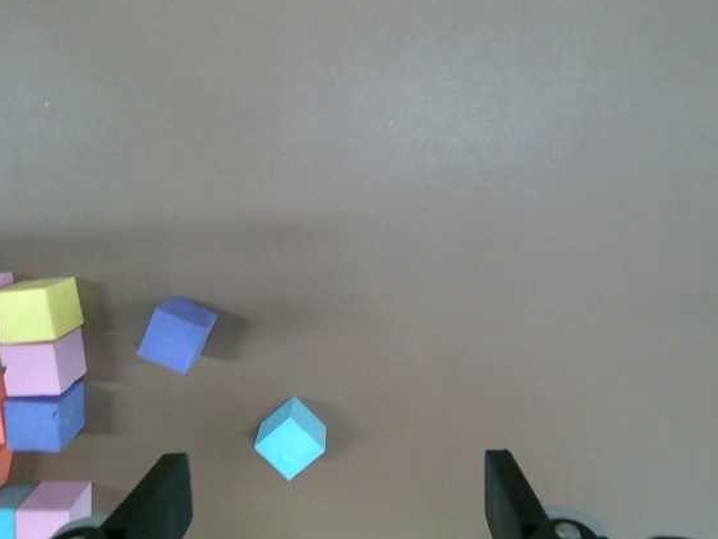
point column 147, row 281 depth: 0.605 metres
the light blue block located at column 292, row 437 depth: 0.587 metres
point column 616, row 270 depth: 0.609 metres
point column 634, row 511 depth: 0.681 metres
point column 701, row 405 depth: 0.648 metres
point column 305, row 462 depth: 0.594 metres
